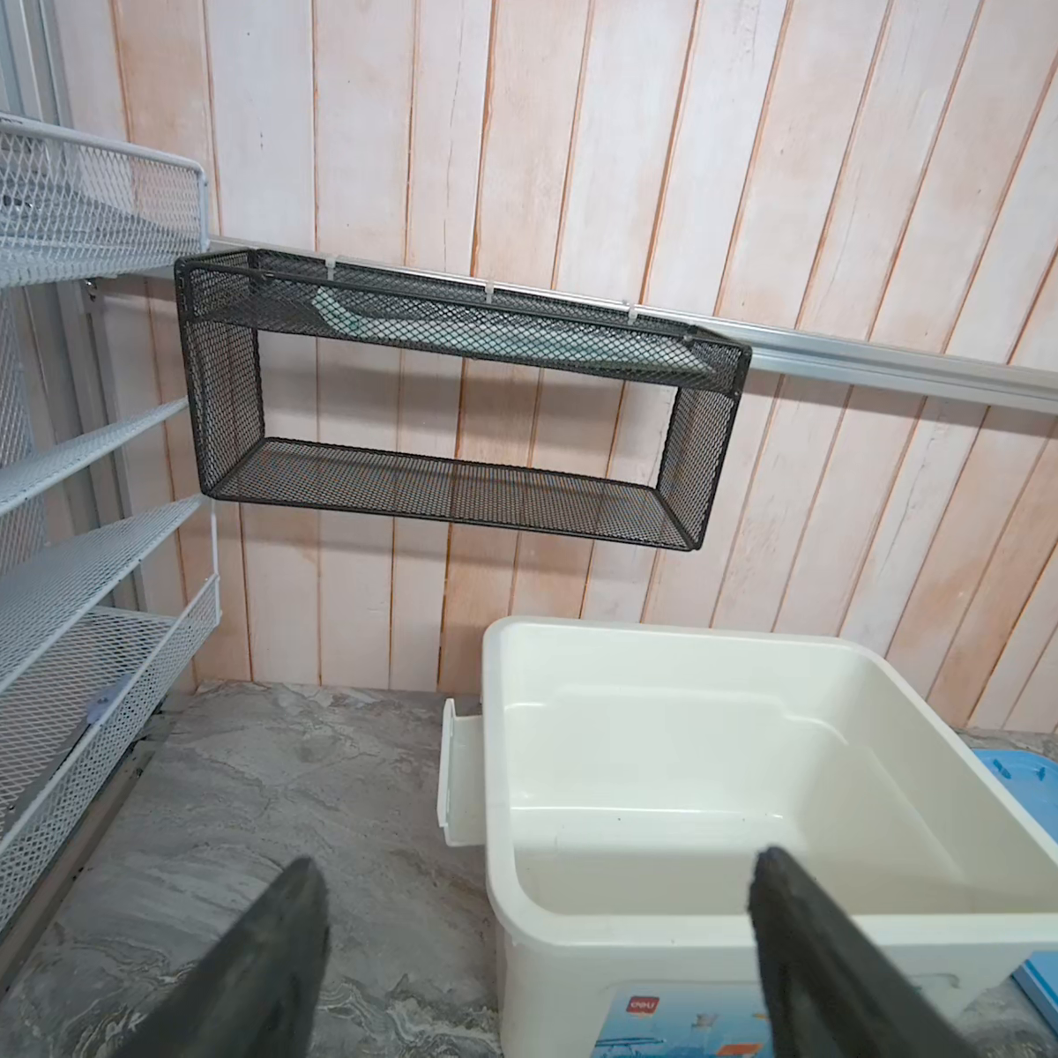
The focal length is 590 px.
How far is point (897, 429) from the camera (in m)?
0.56
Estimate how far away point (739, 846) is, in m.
0.51
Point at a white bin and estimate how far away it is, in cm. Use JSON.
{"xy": [668, 751], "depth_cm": 50.9}
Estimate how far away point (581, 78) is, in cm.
42.6
